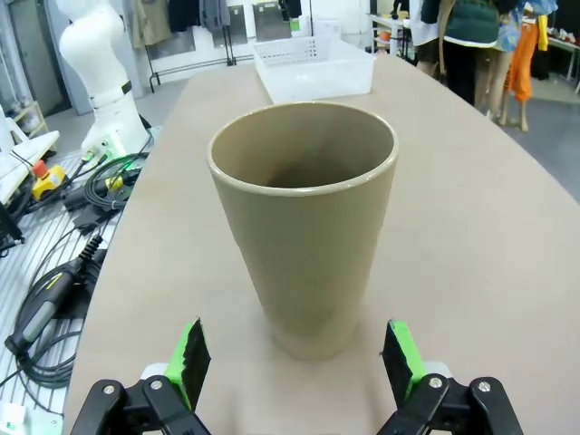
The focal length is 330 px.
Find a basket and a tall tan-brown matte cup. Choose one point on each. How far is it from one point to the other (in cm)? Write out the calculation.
Basket: pixel (319, 67), depth ≈ 52.8 cm
Tall tan-brown matte cup: pixel (303, 171), depth ≈ 20.1 cm
Gap in the image plane ≈ 25.0 cm
Depth gap = 52.8 - 20.1 = 32.7 cm
Total distance = √(gap in the image plane² + depth gap²) = √(25.0² + 32.7²) = 41.2 cm
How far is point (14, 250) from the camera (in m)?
0.563
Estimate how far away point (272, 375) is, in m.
0.219
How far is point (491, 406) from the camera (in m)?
0.070
